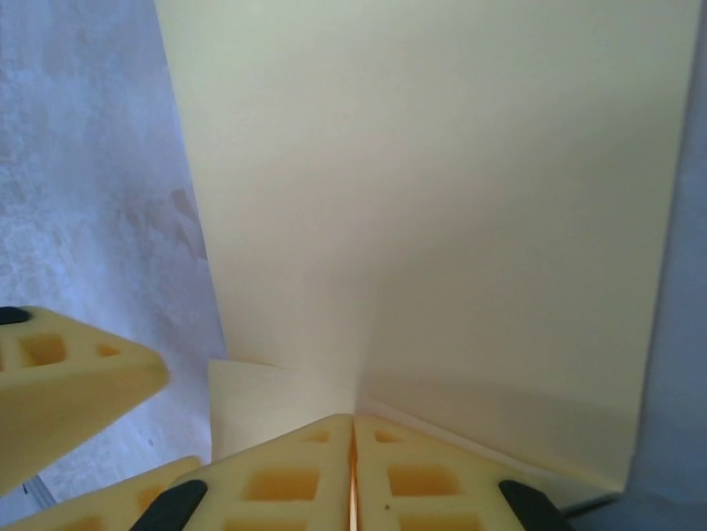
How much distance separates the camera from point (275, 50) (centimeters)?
8.2 centimeters
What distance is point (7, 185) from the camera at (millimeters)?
251 millimeters
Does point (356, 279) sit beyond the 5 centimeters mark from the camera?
Yes
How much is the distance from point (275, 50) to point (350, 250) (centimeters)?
4.1 centimeters
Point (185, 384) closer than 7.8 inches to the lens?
Yes
